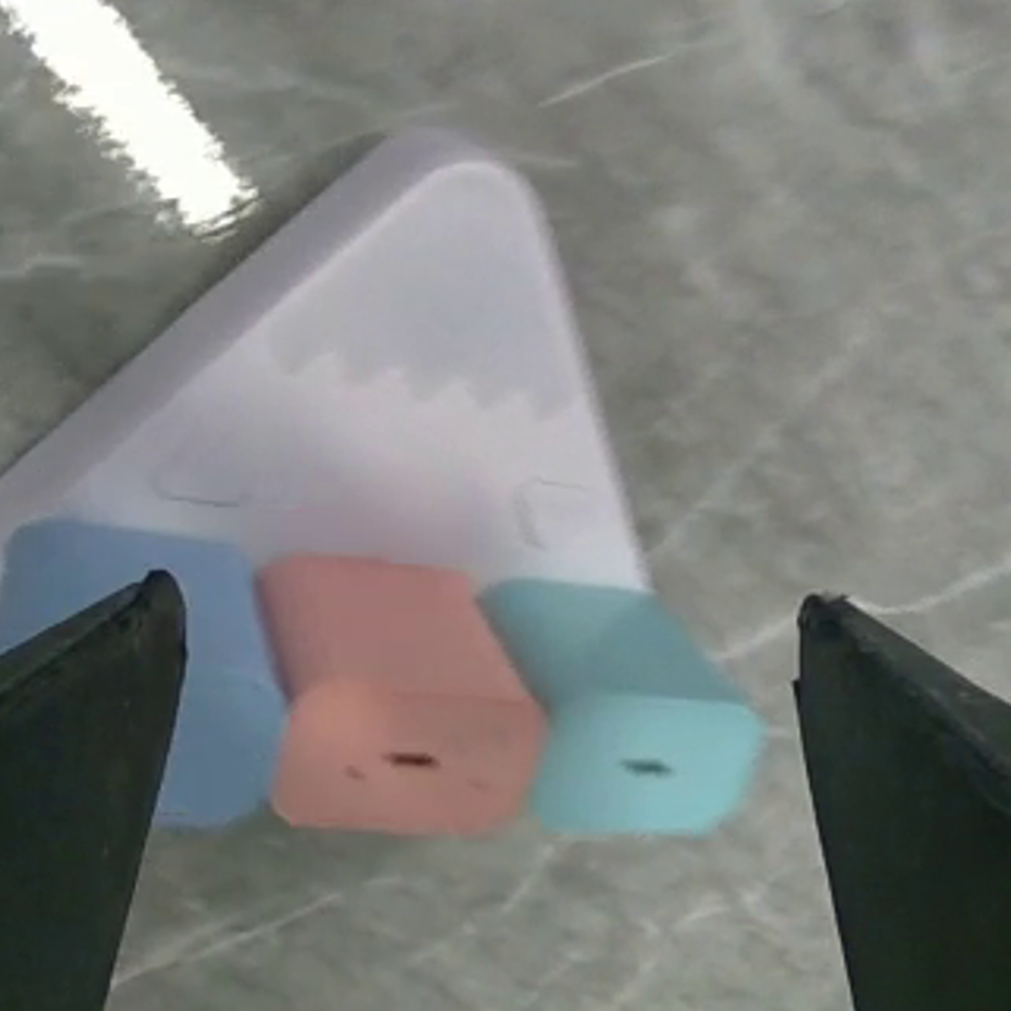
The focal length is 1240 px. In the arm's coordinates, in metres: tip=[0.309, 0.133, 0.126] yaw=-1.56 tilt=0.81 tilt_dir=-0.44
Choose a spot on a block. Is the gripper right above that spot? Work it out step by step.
Block: pixel (656, 744)
Going straight down, the gripper lands at: (325, 500)
Offset right in the picture ≈ 0.048 m
Offset up in the picture ≈ -0.039 m
Picture right, in the arm's axes = (cos(yaw), sin(yaw)) = (cos(-1.56), sin(-1.56)) = (0.011, -1.000)
Picture up, in the arm's axes = (-sin(yaw), cos(yaw)) = (1.000, 0.011)
Move = offset right × picture right + offset up × picture up = 0.048 × (0.011, -1.000) + (-0.039) × (1.000, 0.011) = (-0.038, -0.048) m
New position = tip + move = (0.309, 0.133) + (-0.038, -0.048) = (0.271, 0.085) m
Length of the move = √((-0.038)² + (-0.048)²) = 0.061 m
Lined up (within 0.02 m)? 0.061 ≥ 0.02, so no
